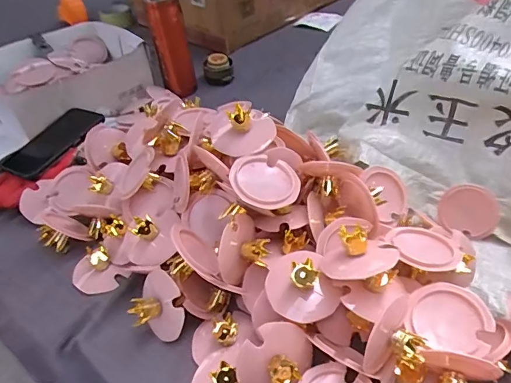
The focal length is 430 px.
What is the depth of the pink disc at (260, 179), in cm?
47.3
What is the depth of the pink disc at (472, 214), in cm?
56.6
